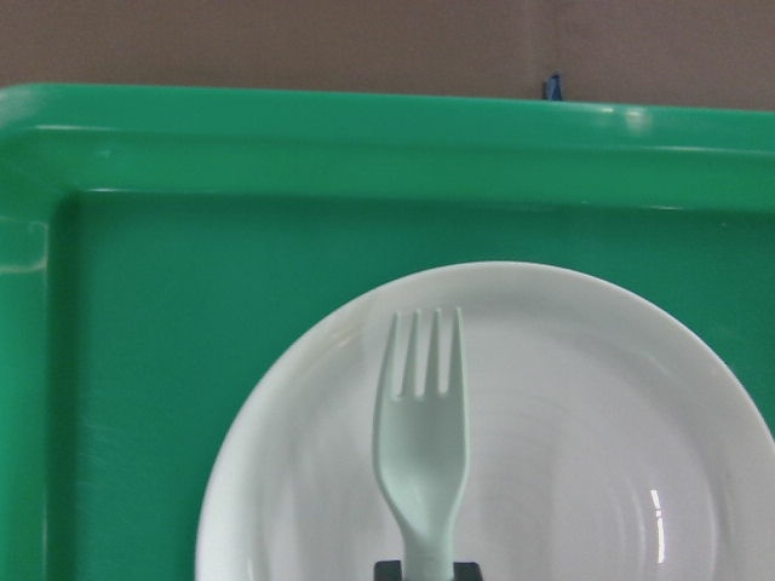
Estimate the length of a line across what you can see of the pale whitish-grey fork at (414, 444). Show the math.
Actual size ≈ 2.7 cm
Edge pixels: (372, 444), (469, 444)
Apparent size = 469 - 372 = 97 px
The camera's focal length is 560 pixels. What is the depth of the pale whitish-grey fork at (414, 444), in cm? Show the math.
Distance = focal length × actual size / apparent size = 560 × 2.7 / 97 = 15.6 cm
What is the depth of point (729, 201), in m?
0.195
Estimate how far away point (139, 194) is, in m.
0.189
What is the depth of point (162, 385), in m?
0.188
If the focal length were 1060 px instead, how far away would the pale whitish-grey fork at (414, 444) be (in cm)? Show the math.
Distance = focal length × actual size / apparent size = 1060 × 2.7 / 97 = 29.5 cm
